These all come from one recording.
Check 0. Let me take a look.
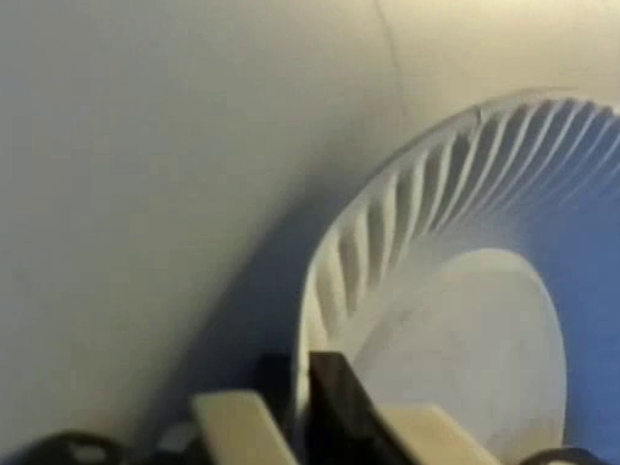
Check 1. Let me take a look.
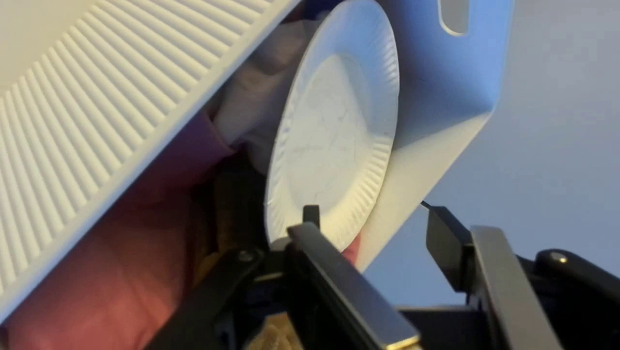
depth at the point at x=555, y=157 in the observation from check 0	23.0 cm
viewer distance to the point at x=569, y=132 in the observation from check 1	46.5 cm
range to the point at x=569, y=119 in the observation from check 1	46.3 cm
